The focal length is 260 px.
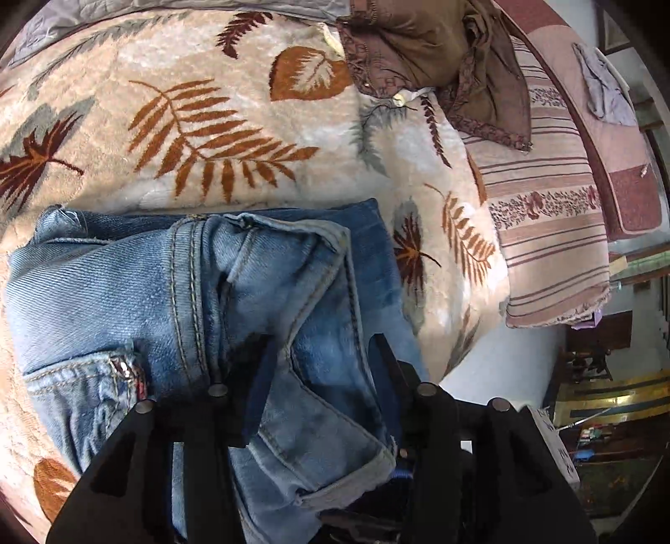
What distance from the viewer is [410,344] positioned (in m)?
0.210

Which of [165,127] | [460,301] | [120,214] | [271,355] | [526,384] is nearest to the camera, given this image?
[271,355]

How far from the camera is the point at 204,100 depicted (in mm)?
176

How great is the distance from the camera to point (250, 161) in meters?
0.180

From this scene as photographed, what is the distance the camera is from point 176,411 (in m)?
0.064

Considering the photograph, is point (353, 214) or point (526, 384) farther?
point (526, 384)

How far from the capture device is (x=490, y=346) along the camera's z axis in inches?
45.57

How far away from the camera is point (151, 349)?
7.9 cm

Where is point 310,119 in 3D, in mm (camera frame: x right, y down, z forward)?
(-12, -163, 237)

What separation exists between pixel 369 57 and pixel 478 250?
0.341 metres

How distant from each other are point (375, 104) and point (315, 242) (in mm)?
287

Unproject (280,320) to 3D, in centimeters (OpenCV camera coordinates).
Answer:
(-1.8, 2.0, 11.1)

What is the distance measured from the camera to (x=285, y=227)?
0.109 metres

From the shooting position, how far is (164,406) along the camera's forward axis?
6.6 centimetres

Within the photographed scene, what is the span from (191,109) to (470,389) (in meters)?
1.431

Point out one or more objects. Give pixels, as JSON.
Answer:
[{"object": "brown garment", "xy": [435, 54]}, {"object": "striped pink sheet", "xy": [548, 234]}]

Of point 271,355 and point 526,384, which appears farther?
point 526,384

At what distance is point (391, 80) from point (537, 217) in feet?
1.283
